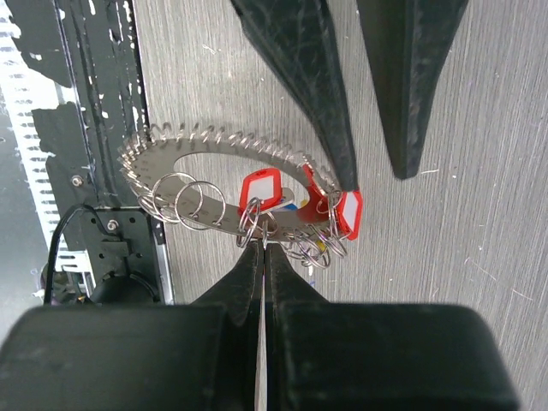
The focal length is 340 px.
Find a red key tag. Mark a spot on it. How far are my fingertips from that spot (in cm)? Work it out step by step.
Where the fingertips would meet: pixel (264, 249), depth ≈ 14.9 cm
Red key tag: pixel (261, 184), depth ≈ 17.4 cm
Ahead = object depth − fingertip depth = 17.4 − 14.9 = 2.5 cm
Right of the fingertips ≈ -0.2 cm
Down from the fingertips ≈ -3.1 cm
Straight-line distance = √(ahead² + right² + down²) = √(2.5² + (-0.2)² + (-3.1)²) = 4.0 cm
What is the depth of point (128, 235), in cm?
35.0
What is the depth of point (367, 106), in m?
0.303
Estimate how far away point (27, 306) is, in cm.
38.7
